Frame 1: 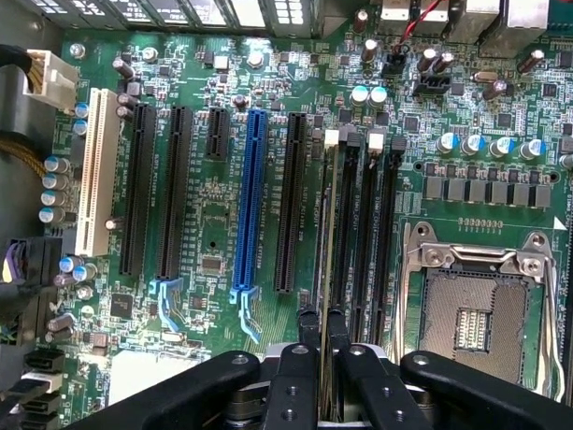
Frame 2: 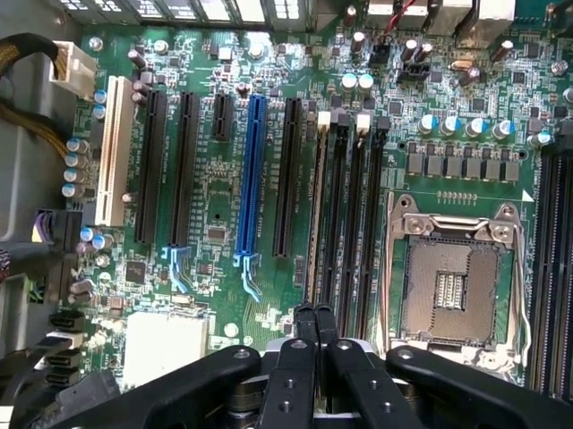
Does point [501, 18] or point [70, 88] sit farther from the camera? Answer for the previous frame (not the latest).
Point [70, 88].
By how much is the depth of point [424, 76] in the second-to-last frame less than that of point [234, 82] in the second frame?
31 millimeters.
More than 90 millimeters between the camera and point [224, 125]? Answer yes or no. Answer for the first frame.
Yes.
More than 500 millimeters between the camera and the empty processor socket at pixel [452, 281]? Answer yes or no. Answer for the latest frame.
No.
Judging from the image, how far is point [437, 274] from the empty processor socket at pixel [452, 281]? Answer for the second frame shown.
Approx. 9 millimeters.
